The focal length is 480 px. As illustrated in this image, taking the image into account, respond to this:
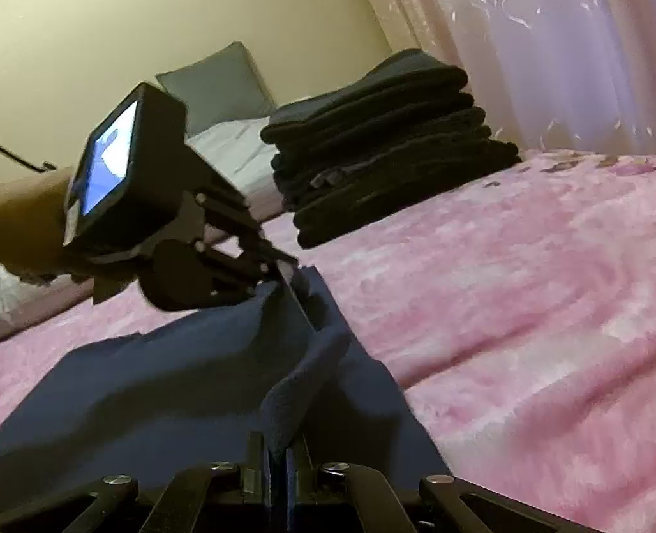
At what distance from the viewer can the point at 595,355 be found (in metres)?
0.193

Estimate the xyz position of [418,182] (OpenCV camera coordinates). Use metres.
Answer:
(0.125, -0.116, 0.643)

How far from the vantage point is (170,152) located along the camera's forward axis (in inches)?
9.51

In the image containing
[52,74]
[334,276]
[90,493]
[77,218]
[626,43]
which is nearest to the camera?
[90,493]

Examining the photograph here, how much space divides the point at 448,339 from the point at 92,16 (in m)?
2.300

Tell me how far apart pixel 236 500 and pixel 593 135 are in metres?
1.390

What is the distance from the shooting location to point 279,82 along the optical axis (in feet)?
6.818

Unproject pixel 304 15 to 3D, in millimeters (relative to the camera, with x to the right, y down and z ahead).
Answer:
(-85, -1194, 2034)

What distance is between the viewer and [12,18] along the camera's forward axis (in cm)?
172.6

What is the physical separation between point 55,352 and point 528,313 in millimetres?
660

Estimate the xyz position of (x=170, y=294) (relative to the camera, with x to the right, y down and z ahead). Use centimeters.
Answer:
(-9.8, 1.6, 28.5)

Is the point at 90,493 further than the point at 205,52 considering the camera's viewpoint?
No

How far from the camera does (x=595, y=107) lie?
1.106 meters

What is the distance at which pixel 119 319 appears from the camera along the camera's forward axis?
67.2 centimetres

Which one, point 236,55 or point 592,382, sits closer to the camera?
point 592,382

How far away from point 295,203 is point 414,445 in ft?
1.757

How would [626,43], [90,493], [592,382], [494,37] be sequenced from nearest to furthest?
[90,493] → [592,382] → [626,43] → [494,37]

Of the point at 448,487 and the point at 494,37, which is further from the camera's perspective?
the point at 494,37

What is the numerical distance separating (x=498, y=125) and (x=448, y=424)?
1.620 meters

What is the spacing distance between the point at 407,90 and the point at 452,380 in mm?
495

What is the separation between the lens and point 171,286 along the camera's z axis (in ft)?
0.940

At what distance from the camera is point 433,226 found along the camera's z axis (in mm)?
510

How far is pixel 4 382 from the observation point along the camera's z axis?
59.0 cm
